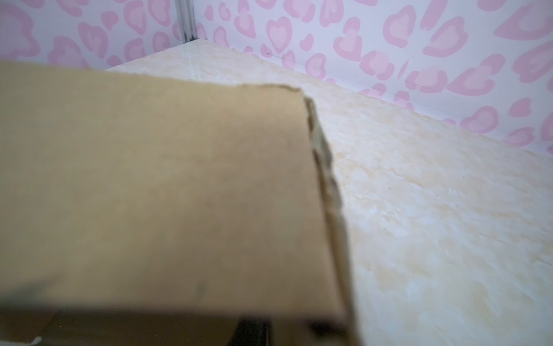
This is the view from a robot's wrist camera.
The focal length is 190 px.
[request] Between the surface at column 503, row 290 and the surface at column 208, row 33, what's the distance? A rough figure will do.
[reply] ~77 centimetres.
[request] Tell me whether the surface at column 378, row 26 is closer to the camera than the surface at column 426, row 284.
[reply] No.
[request] Would you say the surface at column 503, row 290 or the surface at column 252, row 332 is farther from the camera?
[reply] The surface at column 503, row 290.
[request] Find the real distance, not the image one, between the surface at column 426, row 284 and the surface at column 407, row 38. A rough figure will do.
[reply] ~43 centimetres.
